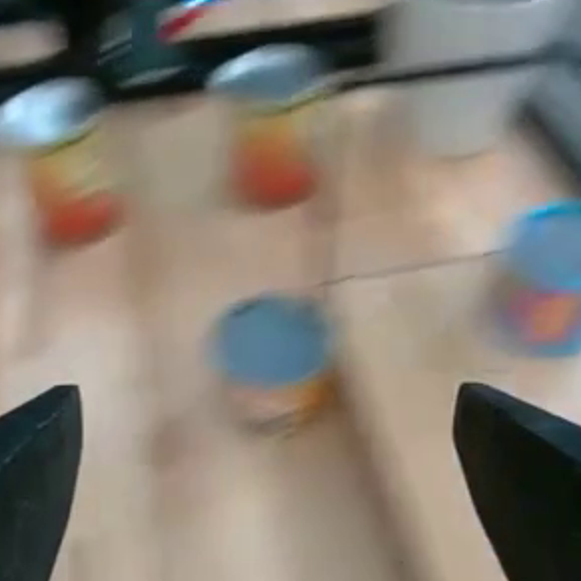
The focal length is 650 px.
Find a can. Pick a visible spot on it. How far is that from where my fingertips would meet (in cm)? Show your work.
Where the fingertips would meet: pixel (284, 418), depth ≈ 10.9 cm
Can: pixel (42, 124), depth ≈ 43.3 cm
Ahead = object depth − fingertip depth = 43.3 − 10.9 = 32.4 cm
Right of the fingertips ≈ -12.9 cm
Down from the fingertips ≈ -14.0 cm
Total distance = √(ahead² + right² + down²) = √(32.4² + (-12.9)² + (-14.0)²) = 37.6 cm
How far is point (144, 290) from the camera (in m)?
0.462
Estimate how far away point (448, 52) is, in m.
0.471
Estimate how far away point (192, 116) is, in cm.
59.8
